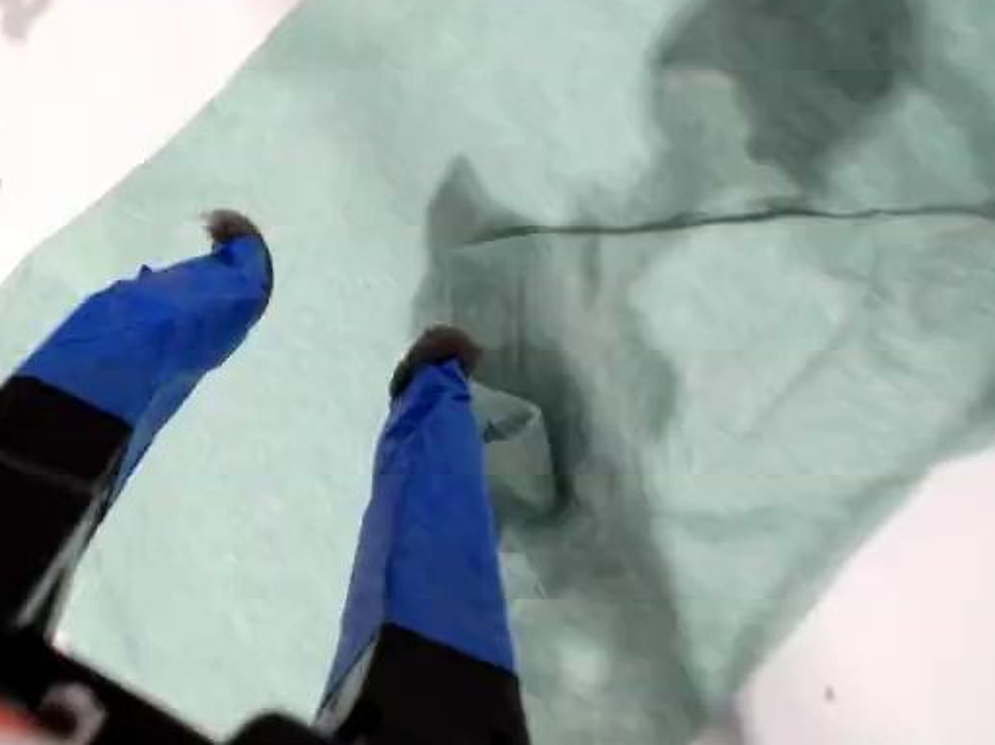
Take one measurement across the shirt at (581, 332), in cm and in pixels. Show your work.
Physical span: about 21.9 cm
Opposite edges: (281, 20), (822, 583)
Span in the image = sqrt((822 - 281)^2 + (583 - 20)^2) = 781 px
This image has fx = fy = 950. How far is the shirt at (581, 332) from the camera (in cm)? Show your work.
Depth = focal length * physical span / span in the image = 950 * 21.9 / 781 = 26.6 cm
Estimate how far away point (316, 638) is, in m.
0.32
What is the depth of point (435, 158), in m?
0.27
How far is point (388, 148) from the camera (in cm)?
27.4
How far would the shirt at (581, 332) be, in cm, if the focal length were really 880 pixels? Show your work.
Depth = focal length * physical span / span in the image = 880 * 21.9 / 781 = 24.7 cm
